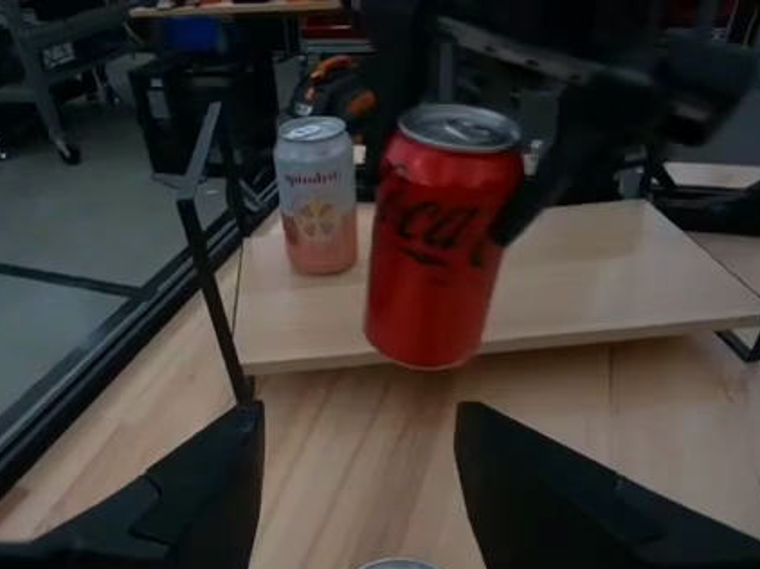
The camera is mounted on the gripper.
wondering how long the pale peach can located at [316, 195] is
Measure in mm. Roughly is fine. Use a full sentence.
The estimate for the length of the pale peach can located at [316, 195] is 132 millimeters.
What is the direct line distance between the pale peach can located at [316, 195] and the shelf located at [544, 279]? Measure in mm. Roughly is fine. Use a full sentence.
A string stretched from the pale peach can located at [316, 195] to the shelf would measure 202 millimeters.
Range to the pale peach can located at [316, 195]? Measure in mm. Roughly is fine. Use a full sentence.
The image puts the pale peach can located at [316, 195] at a depth of 470 millimeters.
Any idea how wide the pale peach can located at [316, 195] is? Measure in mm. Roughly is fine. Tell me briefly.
The pale peach can located at [316, 195] measures 62 millimeters across.
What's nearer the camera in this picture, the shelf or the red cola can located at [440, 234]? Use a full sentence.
In the comparison between the shelf and the red cola can located at [440, 234], the closer to the camera is the red cola can.
